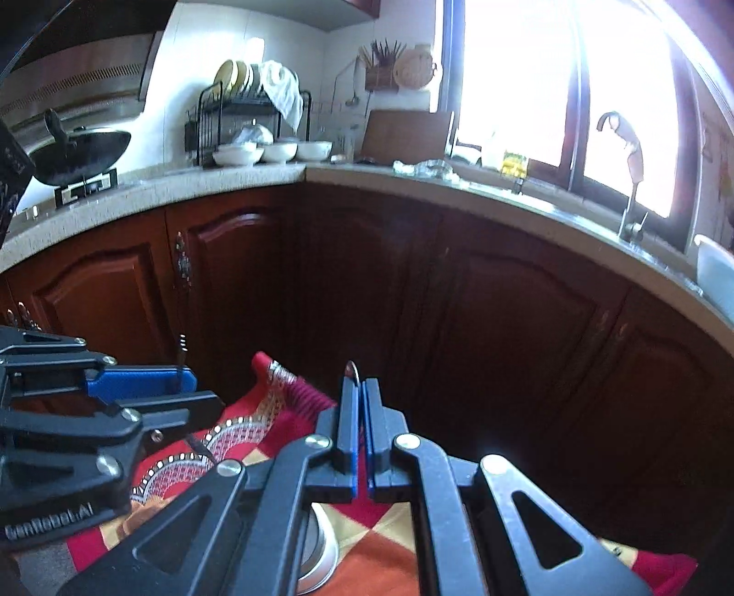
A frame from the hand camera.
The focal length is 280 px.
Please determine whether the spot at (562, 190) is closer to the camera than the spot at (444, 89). Yes.
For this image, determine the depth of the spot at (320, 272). 80.6 centimetres.
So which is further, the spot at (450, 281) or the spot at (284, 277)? The spot at (284, 277).
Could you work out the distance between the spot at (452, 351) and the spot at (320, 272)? 42.7 centimetres.
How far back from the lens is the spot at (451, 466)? 7.3 centimetres.
